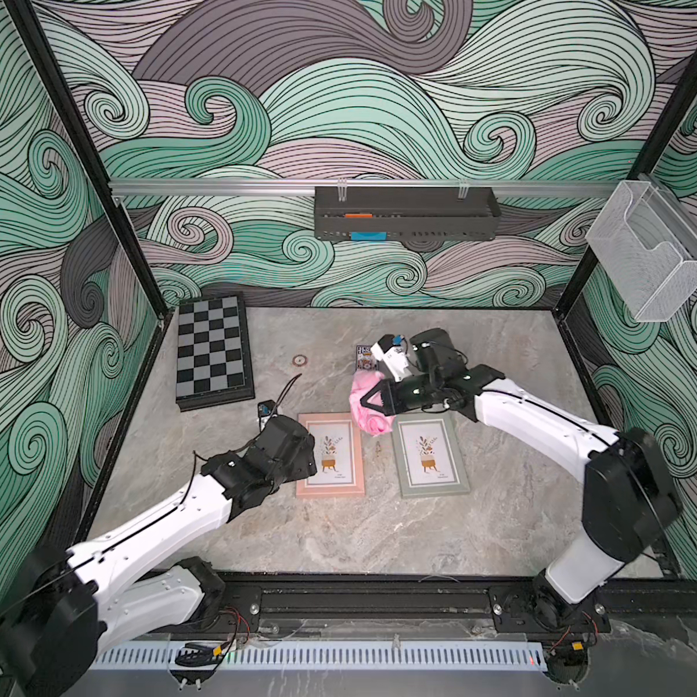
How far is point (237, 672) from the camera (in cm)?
69.6
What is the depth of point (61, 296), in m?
0.840
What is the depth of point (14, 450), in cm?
72.0
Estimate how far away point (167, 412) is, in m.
1.013
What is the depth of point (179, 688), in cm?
68.1
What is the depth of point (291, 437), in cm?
63.9
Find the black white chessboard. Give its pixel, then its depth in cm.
(214, 361), 107.0 cm
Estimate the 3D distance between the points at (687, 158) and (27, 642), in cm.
126.1
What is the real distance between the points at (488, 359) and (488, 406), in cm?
55.6
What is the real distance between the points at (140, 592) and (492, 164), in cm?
102.3
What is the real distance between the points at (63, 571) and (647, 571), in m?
0.950
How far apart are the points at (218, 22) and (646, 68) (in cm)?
79.8
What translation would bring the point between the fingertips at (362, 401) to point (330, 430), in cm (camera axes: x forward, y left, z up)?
13.8, 6.9, -8.6
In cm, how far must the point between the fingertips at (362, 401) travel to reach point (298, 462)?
18.1
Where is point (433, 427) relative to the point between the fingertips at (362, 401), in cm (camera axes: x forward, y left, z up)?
12.5, -16.7, -7.8
